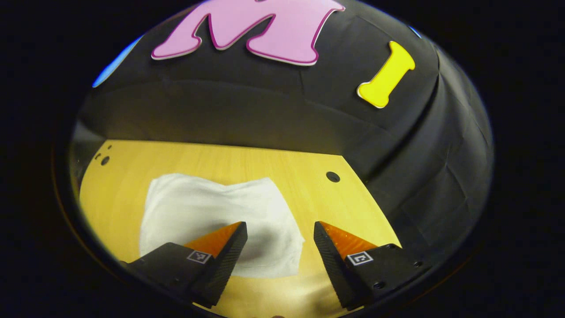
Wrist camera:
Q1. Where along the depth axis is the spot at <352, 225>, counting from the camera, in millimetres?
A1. 335 millimetres

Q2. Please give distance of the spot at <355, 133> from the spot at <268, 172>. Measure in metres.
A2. 0.336 metres

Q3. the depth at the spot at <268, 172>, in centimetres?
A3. 40.7 centimetres

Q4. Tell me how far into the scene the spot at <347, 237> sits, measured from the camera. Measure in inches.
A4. 4.1 inches

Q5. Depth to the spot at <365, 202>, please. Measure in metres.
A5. 0.426 metres

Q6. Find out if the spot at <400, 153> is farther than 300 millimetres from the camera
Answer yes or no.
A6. yes

